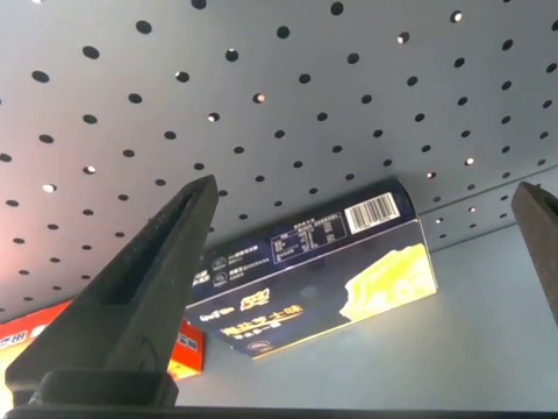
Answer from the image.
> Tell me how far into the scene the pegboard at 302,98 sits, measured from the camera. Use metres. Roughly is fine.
approx. 0.20 metres
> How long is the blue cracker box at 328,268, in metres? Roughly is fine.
approx. 0.16 metres
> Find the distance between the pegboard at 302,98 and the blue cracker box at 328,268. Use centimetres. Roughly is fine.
approx. 10 centimetres
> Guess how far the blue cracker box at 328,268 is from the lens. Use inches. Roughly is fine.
approx. 9 inches
